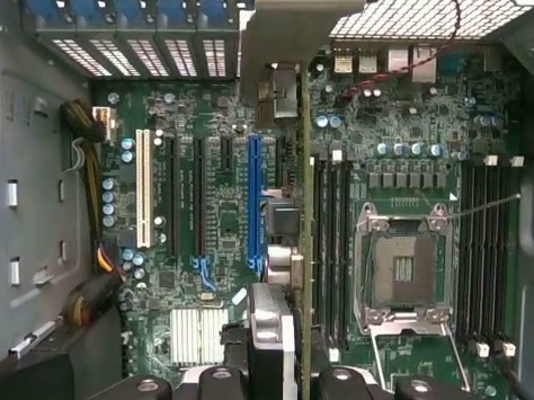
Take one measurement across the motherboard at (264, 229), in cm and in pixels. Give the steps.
Physical size ≈ 31.9 cm
Edges: (104, 231), (517, 226)
Size in pixels = √((517 − 104)² + (231 − 226)²) = 413 px
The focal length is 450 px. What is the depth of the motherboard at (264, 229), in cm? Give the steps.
Distance from the camera = focal length × physical size ÷ size in pixels = 450 × 31.9 ÷ 413 = 34.8 cm
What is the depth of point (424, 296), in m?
0.344
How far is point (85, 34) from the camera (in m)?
0.228
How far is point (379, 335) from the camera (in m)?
0.334
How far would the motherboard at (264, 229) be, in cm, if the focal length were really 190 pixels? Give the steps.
Distance from the camera = focal length × physical size ÷ size in pixels = 190 × 31.9 ÷ 413 = 14.7 cm
